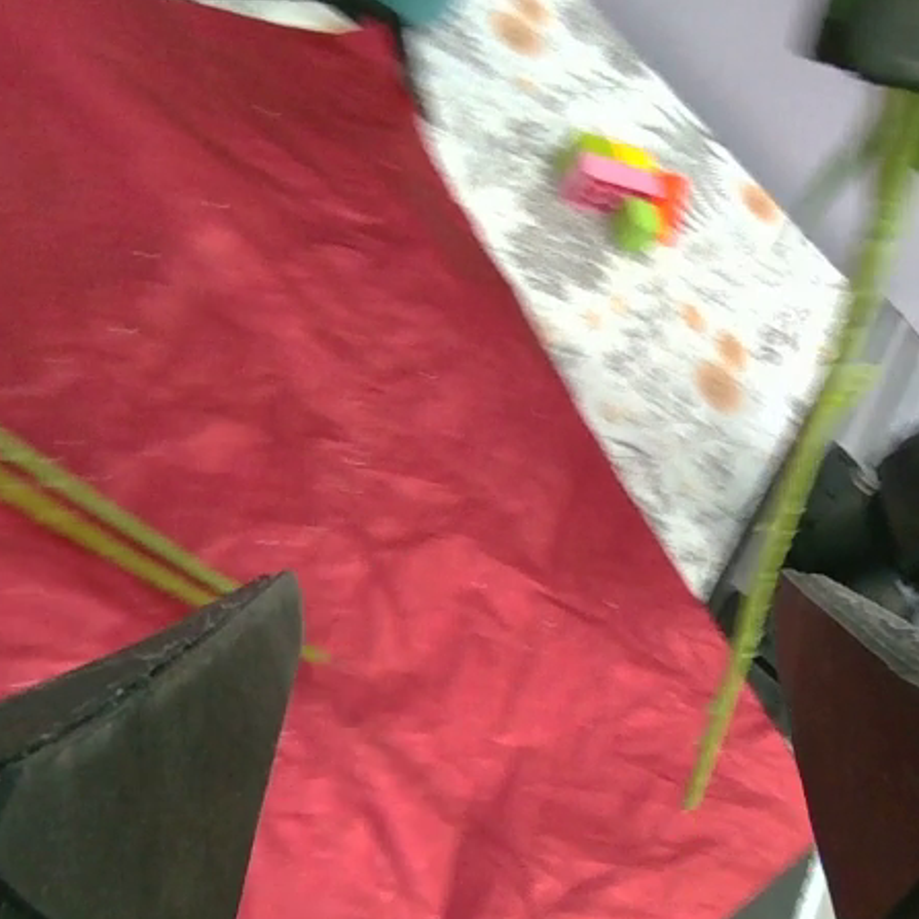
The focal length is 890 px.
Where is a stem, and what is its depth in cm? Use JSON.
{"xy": [905, 103], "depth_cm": 15.5}
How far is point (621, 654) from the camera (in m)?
0.467
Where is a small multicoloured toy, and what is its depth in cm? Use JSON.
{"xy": [619, 186], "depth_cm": 59.5}
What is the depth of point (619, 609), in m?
0.479
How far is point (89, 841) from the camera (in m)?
0.081
